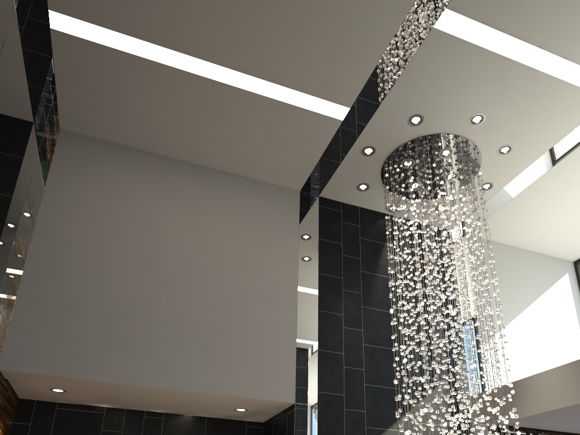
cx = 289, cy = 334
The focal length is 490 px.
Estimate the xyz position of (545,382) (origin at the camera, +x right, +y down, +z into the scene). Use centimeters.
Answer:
(318, 59, 608)

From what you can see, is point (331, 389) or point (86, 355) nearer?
point (86, 355)

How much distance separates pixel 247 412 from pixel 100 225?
2.97 metres

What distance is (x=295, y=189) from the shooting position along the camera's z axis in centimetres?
705

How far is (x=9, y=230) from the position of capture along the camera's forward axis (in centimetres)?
545

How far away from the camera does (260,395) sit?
5.81 metres

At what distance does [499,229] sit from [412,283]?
2612 millimetres

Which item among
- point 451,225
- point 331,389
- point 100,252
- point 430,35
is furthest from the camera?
point 451,225

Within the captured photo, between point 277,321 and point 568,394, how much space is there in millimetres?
3579

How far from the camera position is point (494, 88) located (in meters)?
5.37

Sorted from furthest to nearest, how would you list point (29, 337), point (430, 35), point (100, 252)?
point (100, 252) > point (29, 337) > point (430, 35)

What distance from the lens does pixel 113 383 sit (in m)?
5.33

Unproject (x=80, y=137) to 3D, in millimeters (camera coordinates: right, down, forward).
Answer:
(-2641, -2478, 6146)

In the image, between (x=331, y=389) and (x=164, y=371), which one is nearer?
(x=164, y=371)

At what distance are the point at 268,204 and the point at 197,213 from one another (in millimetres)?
1027

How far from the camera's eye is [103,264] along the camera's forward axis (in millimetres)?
5691

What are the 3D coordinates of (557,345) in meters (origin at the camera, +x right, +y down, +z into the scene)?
(4.30, 0.18, 7.85)

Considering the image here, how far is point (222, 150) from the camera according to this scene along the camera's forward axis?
6361mm

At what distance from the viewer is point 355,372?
251 inches

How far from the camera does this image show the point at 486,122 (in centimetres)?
582

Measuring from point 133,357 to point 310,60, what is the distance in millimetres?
3699

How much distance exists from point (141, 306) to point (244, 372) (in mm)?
1428

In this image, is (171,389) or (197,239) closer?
(171,389)
